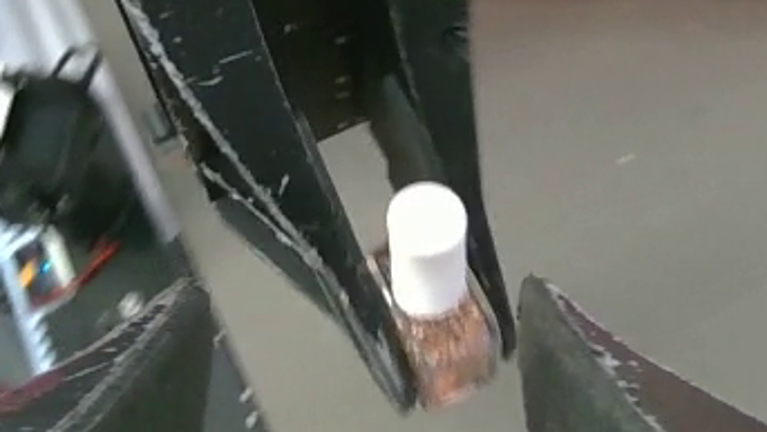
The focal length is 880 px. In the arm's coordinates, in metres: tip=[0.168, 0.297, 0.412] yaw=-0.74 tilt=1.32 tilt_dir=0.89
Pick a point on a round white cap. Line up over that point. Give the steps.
Round white cap: pixel (425, 220)
Spot straight below the gripper: (421, 372)
Gap right in the picture ≈ 0.008 m
Gap up in the picture ≈ 0.021 m
Picture right, in the arm's axes = (cos(yaw), sin(yaw)) = (cos(-0.74), sin(-0.74)) = (0.738, -0.674)
Picture up, in the arm's axes = (-sin(yaw), cos(yaw)) = (0.674, 0.738)
Move = gap right × picture right + gap up × picture up = 0.008 × (0.738, -0.674) + 0.021 × (0.674, 0.738) = (0.020, 0.010) m
Target = tip + move = (0.168, 0.297) + (0.020, 0.010) = (0.188, 0.307) m
Length of the move = √(0.020² + 0.010²) = 0.022 m
Lined up already (within 0.02 m)? 0.022 ≥ 0.02, so no
